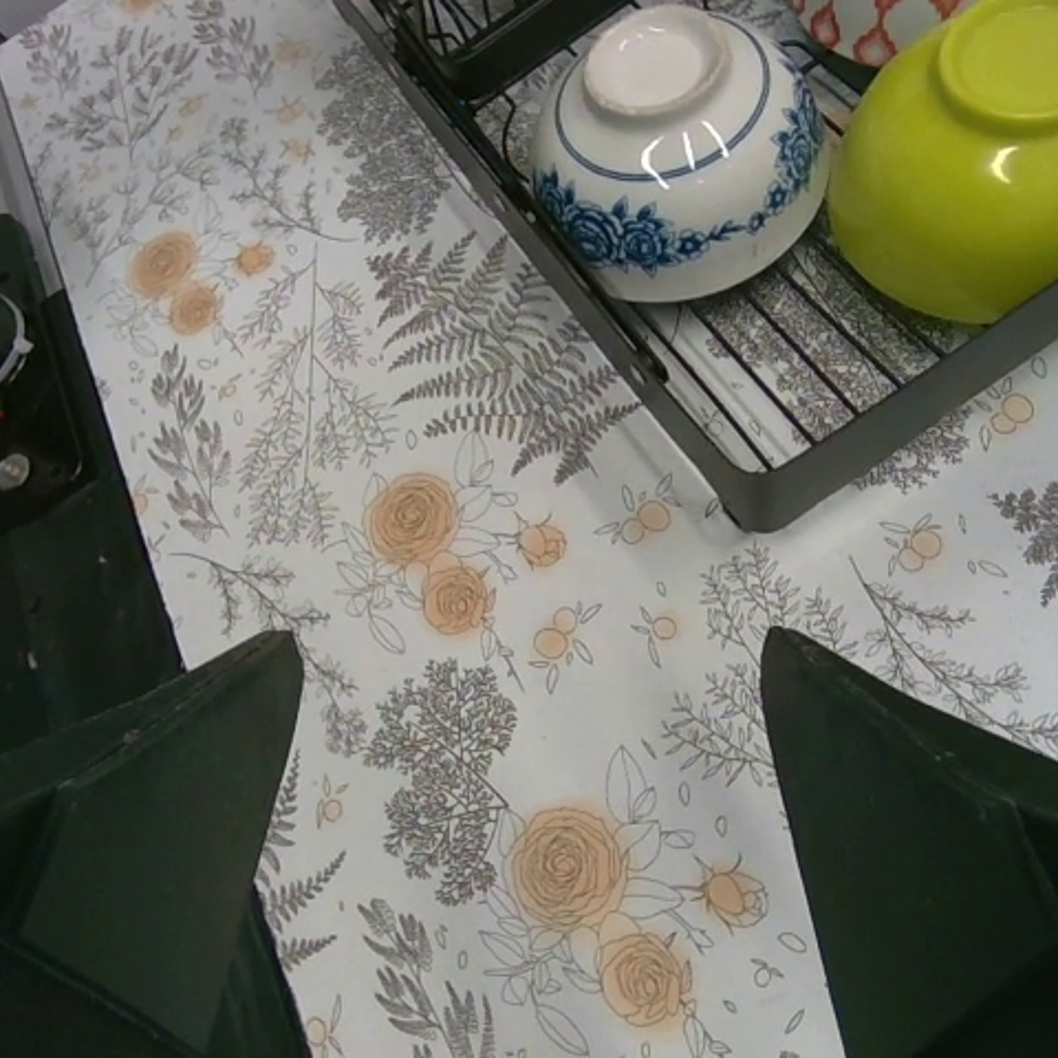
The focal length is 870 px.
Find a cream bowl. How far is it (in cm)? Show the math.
Location: (679, 155)
Edge pixels: (594, 45), (768, 264)
Apparent span = sqrt((768 - 594)^2 + (264 - 45)^2) = 280 px
Physical span ≈ 9.6 cm
Depth = focal length * physical span / apparent span = 870 * 9.6 / 280 = 29.8 cm
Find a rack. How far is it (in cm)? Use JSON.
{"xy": [796, 384], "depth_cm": 32.5}
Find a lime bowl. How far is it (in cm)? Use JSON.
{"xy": [1028, 131], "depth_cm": 24.5}
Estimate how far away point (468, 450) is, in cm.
35.5
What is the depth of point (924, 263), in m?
0.277
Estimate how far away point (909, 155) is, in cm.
26.7
